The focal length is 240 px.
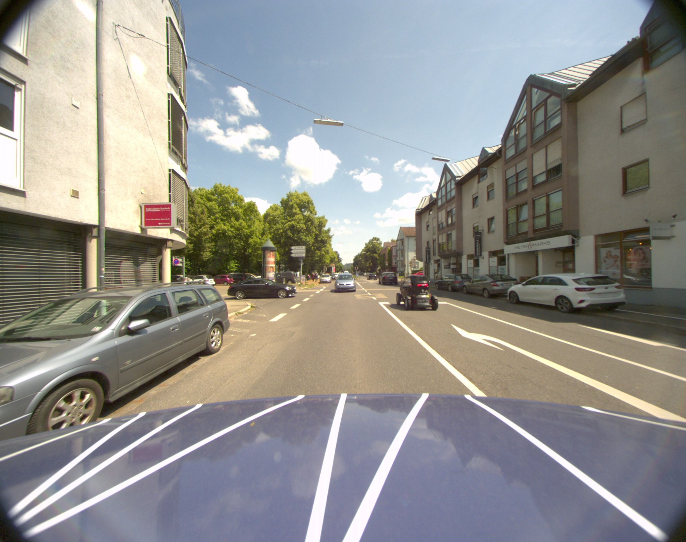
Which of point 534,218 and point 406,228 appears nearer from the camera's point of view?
point 534,218

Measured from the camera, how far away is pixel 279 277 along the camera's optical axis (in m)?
33.2

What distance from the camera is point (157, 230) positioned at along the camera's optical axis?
7495 mm

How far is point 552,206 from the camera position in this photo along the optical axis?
13992 millimetres

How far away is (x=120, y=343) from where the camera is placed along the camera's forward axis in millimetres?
2860

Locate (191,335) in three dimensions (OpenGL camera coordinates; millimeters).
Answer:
(-2638, -1065, -4159)

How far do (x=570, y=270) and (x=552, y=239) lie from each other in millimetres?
2696

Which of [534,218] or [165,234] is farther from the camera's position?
[534,218]

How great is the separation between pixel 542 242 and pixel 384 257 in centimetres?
6305

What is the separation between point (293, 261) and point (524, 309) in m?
31.2

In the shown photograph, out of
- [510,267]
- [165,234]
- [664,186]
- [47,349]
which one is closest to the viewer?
[47,349]

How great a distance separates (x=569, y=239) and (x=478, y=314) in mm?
8122

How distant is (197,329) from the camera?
172 inches

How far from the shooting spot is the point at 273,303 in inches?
558

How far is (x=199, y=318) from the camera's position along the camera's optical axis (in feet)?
14.9

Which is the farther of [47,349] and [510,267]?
[510,267]

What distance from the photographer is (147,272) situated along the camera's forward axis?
27.6ft

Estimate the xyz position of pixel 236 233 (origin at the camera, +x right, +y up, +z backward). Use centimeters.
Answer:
(-1688, 632, -3761)

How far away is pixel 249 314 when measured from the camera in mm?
10727

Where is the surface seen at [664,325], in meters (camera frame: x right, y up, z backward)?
(10.10, -1.62, -7.58)

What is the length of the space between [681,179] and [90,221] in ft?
63.9

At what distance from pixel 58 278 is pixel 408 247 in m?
58.3

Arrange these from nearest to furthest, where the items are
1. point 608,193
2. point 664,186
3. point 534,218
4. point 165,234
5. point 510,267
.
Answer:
point 165,234, point 664,186, point 608,193, point 534,218, point 510,267
